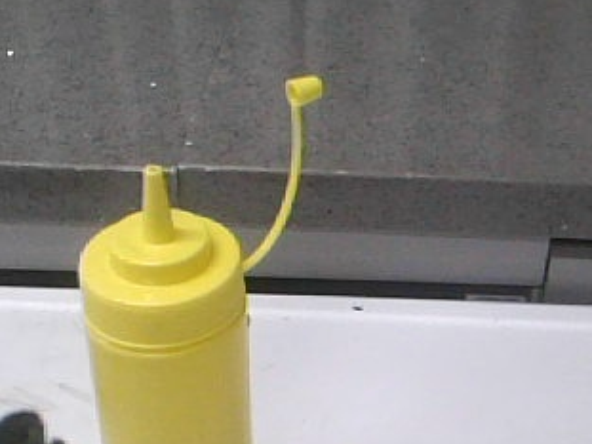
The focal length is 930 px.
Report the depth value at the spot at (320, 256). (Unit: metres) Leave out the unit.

0.587

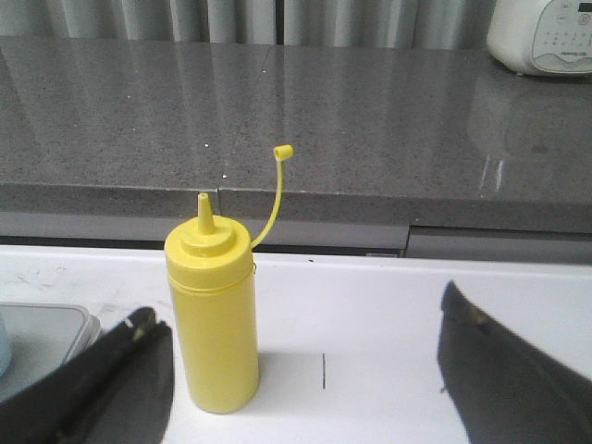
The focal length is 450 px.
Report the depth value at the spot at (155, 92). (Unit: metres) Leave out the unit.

0.760

